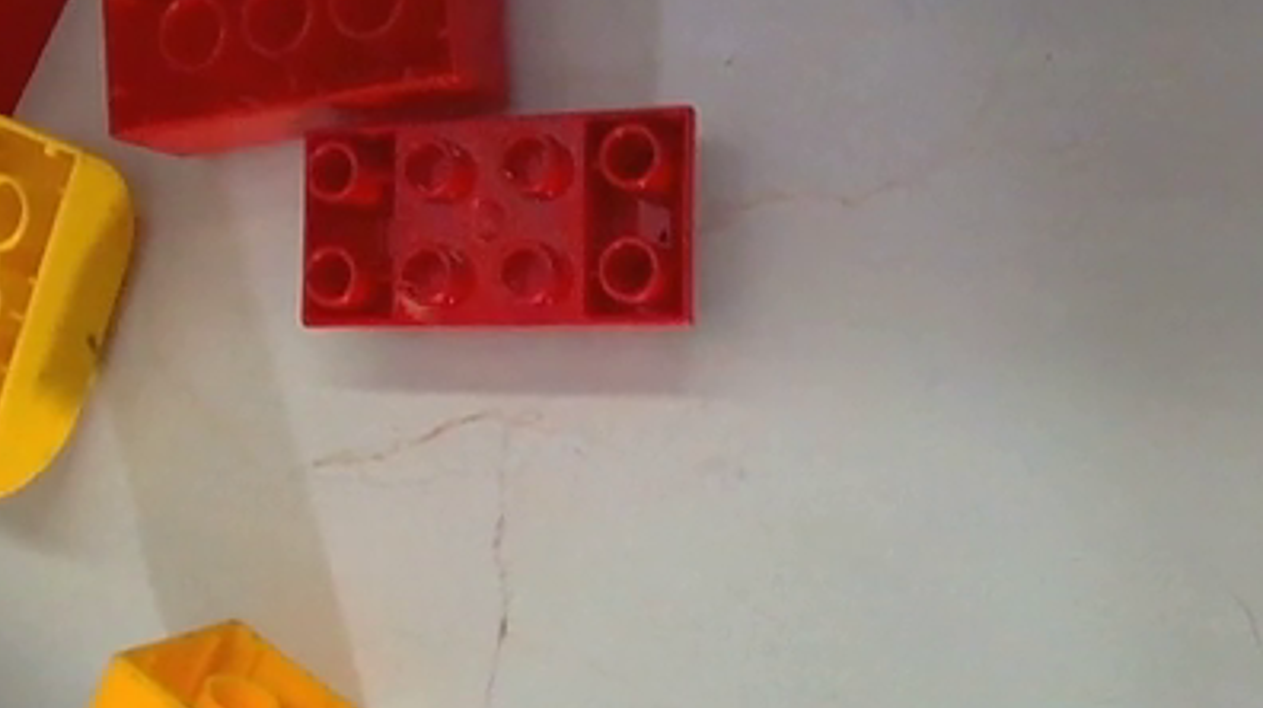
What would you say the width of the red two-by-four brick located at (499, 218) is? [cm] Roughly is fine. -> 3 cm.
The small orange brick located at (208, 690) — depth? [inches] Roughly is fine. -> 8 in.
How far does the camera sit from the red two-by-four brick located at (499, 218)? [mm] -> 186 mm.
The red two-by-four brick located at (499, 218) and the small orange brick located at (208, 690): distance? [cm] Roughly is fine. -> 9 cm.
